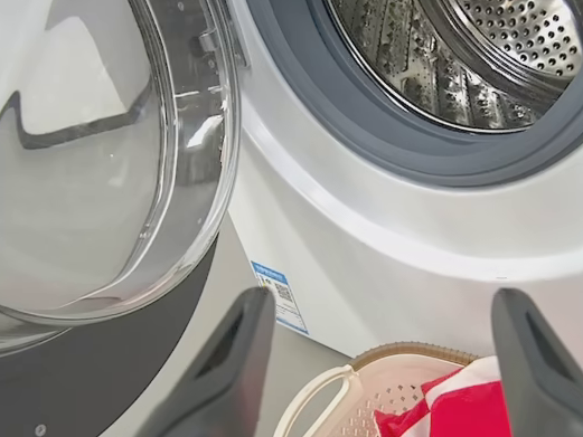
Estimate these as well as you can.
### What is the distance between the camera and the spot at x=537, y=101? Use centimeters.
66.4

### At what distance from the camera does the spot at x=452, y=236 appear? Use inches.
18.8

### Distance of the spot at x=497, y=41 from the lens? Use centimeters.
70.2

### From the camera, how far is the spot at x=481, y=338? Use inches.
19.4

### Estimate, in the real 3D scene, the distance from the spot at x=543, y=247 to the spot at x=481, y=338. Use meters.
0.124

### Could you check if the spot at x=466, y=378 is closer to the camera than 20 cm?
Nope

